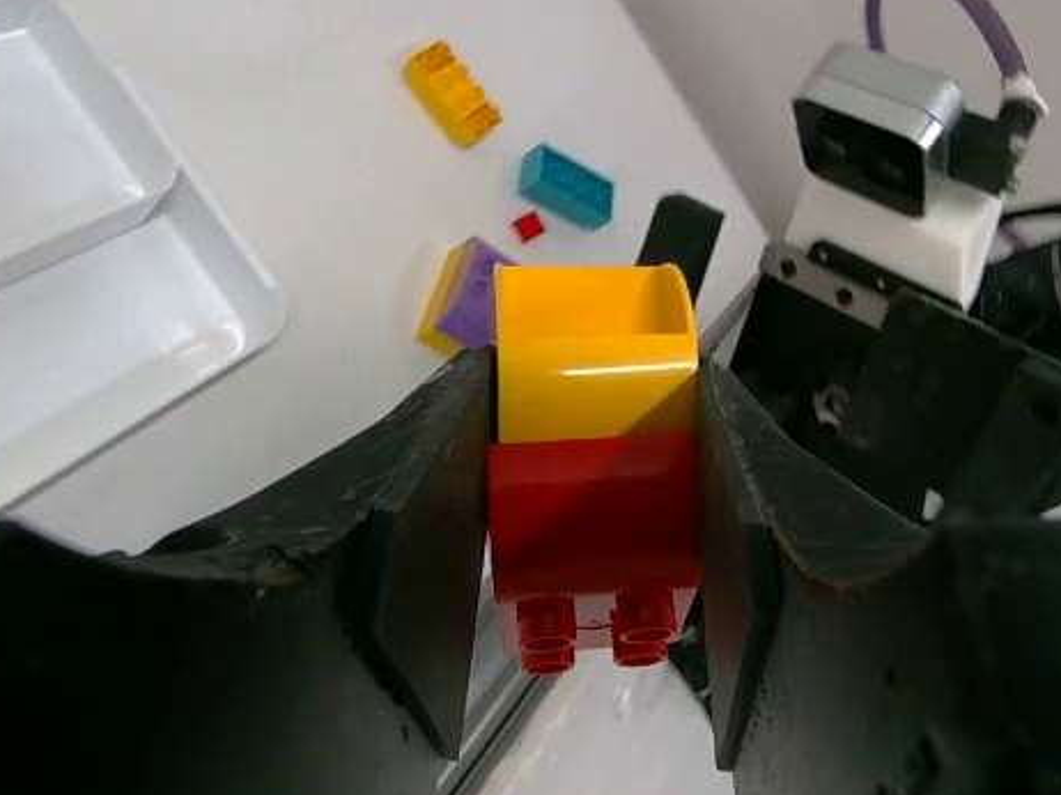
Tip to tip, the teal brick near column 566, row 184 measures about 68 millimeters.
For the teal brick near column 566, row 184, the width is 40 millimeters.
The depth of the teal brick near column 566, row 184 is 589 millimeters.
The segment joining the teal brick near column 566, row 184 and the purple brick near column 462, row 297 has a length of 139 millimeters.
